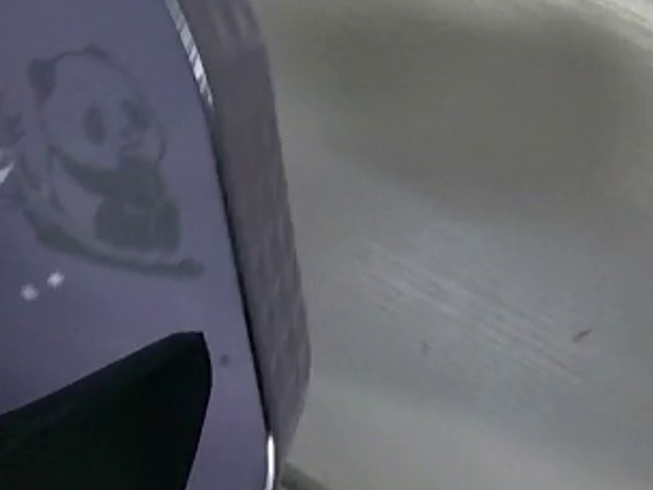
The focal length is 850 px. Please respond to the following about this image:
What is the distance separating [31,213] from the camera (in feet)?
0.680

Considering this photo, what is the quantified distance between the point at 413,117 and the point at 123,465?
0.191 m

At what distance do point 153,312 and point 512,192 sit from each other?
0.129 metres

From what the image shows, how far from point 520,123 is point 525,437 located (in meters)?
0.108

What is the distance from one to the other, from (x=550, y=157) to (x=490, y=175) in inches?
0.85

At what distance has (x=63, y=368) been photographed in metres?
0.216

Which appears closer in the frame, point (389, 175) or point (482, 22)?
point (482, 22)

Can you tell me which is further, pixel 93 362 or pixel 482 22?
pixel 482 22

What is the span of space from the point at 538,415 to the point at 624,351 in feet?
0.130

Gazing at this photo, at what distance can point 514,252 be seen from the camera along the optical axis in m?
0.276

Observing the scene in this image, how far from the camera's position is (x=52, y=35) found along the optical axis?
178mm

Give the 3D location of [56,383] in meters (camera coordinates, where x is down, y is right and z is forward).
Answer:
(0.034, -0.064, 0.217)

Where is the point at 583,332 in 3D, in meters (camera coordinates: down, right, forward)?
(0.029, 0.084, 0.268)

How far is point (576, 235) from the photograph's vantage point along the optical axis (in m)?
0.263

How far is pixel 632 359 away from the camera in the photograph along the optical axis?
0.261m

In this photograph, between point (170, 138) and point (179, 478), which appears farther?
point (170, 138)

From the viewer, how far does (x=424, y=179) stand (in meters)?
0.288

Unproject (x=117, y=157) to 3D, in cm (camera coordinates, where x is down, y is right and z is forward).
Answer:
(-1.8, -4.2, 18.3)

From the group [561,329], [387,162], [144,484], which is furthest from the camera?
[387,162]

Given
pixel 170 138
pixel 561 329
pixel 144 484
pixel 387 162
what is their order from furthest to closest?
pixel 387 162
pixel 561 329
pixel 170 138
pixel 144 484

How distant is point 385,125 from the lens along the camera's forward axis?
292mm

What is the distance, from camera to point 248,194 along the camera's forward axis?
14.1cm
